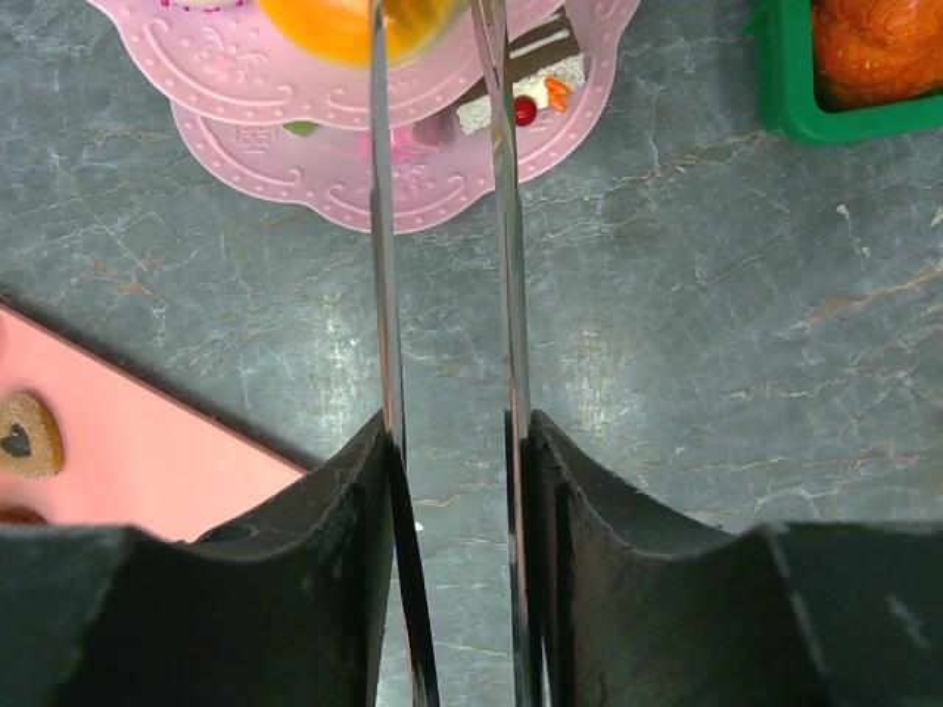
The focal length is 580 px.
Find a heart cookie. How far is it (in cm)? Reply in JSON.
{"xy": [31, 441], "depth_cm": 33.7}
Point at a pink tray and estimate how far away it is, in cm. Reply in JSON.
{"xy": [155, 467], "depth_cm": 34.6}
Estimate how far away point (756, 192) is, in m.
0.298
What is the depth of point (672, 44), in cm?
29.0
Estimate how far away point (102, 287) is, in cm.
33.3
